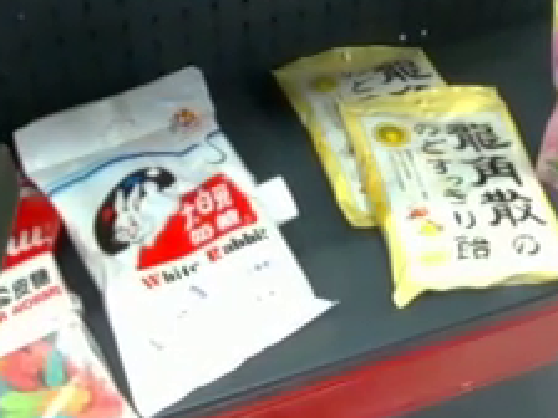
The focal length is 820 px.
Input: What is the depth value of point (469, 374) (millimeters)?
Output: 528
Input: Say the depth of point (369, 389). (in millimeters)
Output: 504
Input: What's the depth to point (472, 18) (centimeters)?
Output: 72.5
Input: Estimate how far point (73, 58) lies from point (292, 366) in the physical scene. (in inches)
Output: 11.4
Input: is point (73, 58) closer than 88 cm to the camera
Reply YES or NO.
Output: YES
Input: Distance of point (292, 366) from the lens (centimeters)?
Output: 49.4
